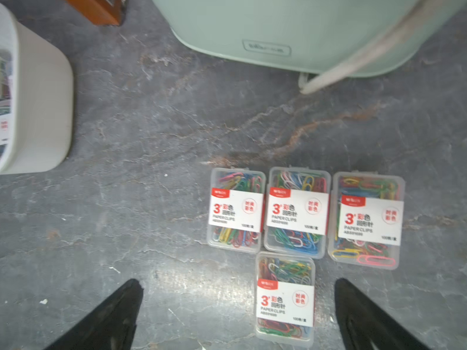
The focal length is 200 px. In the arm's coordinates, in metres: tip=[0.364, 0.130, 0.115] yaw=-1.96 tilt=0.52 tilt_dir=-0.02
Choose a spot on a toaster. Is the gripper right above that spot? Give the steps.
Toaster: pixel (267, 26)
Spot straight below the gripper: (258, 235)
Offset right in the picture ≈ 0.010 m
Offset up in the picture ≈ 0.145 m
Picture right, in the arm's axes = (cos(yaw), sin(yaw)) = (cos(-1.96), sin(-1.96)) = (-0.379, -0.925)
Picture up, in the arm's axes = (-sin(yaw), cos(yaw)) = (0.925, -0.379)
Move = offset right * picture right + offset up * picture up = 0.010 * (-0.379, -0.925) + 0.145 * (0.925, -0.379) = (0.130, -0.064) m
New position = tip + move = (0.364, 0.130) + (0.130, -0.064) = (0.494, 0.066) m
Distance to move = sqrt(0.130^2 + (-0.064)^2) = 0.145 m
Lined up (within 0.02 m)? 0.145 >= 0.02, so no
